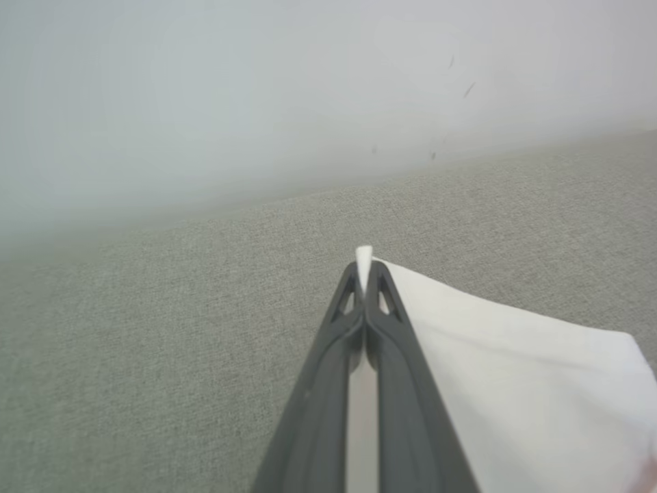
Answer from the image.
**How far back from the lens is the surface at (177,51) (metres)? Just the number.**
0.283

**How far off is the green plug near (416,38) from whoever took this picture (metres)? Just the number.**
green plug not visible

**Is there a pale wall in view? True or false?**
true

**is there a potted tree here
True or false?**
false

